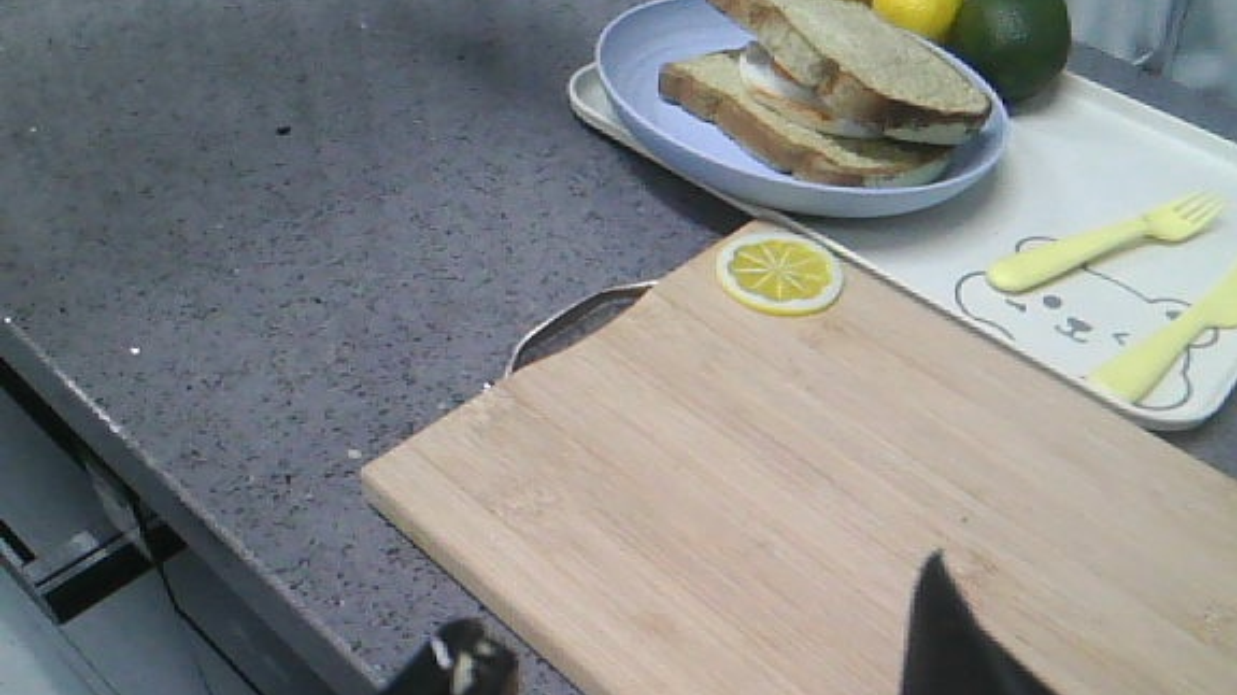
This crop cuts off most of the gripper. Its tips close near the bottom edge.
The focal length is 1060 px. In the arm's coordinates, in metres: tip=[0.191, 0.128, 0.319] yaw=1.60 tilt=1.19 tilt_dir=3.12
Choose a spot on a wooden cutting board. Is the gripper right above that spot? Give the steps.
Wooden cutting board: pixel (861, 556)
Spot straight below the gripper: below the picture
Offset right in the picture ≈ 0.077 m
Offset up in the picture ≈ 0.175 m
Picture right, in the arm's axes = (cos(yaw), sin(yaw)) = (cos(1.60), sin(1.60)) = (-0.029, 1.000)
Picture up, in the arm's axes = (-sin(yaw), cos(yaw)) = (-1.000, -0.029)
Move = offset right × picture right + offset up × picture up = 0.077 × (-0.029, 1.000) + 0.175 × (-1.000, -0.029) = (-0.177, 0.072) m
Goal = tip + move = (0.191, 0.128) + (-0.177, 0.072) = (0.014, 0.200) m
Distance to move = √((-0.177)² + 0.072²) = 0.191 m
Lined up (within 0.02 m)? 0.191 ≥ 0.02, so no
